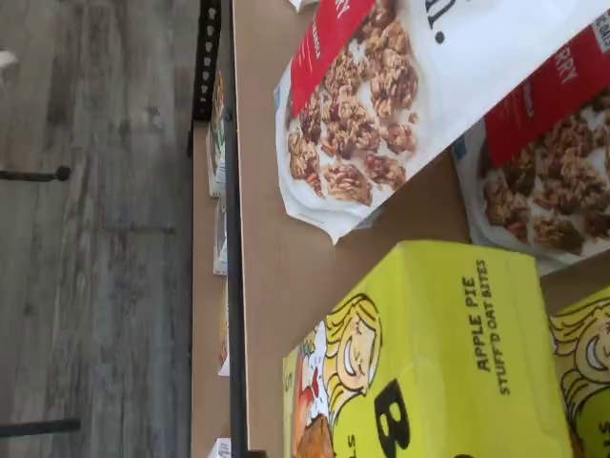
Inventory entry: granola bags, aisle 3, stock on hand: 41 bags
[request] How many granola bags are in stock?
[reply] The inventory entry lists 41 bags in stock.
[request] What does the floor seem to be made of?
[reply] It seems to be made of wood or wood-look planks.
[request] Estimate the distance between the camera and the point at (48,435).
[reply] roughly 91.1 centimeters
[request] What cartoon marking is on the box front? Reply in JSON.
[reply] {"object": "box", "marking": "smiling cartoon face with blonde hair"}
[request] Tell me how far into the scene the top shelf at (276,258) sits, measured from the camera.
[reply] roughly 33.3 centimeters
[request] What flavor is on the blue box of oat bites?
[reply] The box is yellow-green; it says apple pie.
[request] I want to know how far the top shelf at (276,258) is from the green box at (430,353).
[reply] roughly 18.0 centimeters
